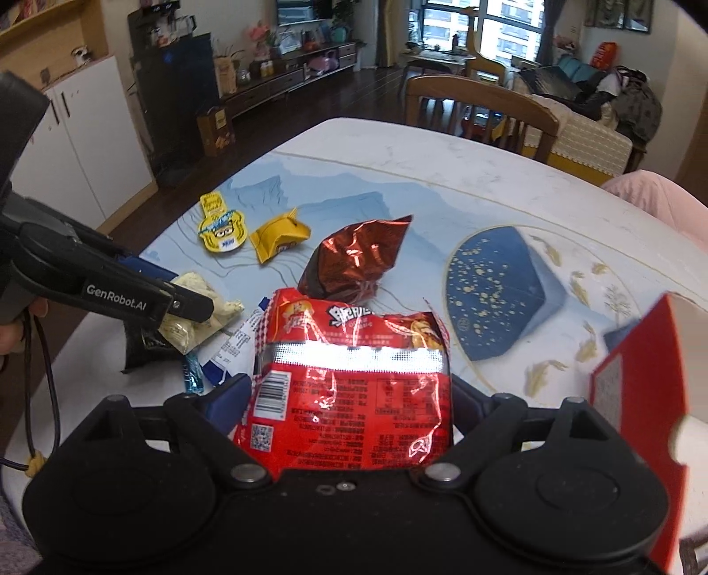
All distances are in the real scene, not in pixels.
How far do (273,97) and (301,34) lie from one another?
3.874 feet

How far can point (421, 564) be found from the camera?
0.117 feet

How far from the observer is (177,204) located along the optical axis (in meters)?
1.643

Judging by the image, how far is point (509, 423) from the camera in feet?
0.242

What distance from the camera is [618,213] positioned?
0.384 metres

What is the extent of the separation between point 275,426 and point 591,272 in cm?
36.7

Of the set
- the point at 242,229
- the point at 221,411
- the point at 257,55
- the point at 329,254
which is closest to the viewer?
the point at 221,411

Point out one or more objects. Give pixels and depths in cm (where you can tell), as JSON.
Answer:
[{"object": "packet", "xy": [190, 335], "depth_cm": 20.2}, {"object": "red box", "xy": [642, 398]}, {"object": "red chip bag", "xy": [350, 389], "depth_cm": 11.5}]

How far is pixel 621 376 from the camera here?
0.566 ft

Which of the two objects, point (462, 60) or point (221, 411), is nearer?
point (221, 411)

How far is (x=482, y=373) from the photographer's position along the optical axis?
232mm

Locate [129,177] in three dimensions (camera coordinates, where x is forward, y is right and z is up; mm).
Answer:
(1536, -1290, 736)

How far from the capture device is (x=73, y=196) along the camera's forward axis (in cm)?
121.8

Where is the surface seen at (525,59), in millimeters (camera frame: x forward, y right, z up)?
(2953, 2318, 3165)

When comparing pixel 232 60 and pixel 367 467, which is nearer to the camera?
pixel 367 467

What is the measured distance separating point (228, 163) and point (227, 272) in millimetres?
1942

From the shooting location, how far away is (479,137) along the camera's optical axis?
200.1 cm

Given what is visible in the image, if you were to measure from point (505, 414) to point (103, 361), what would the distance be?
306 millimetres
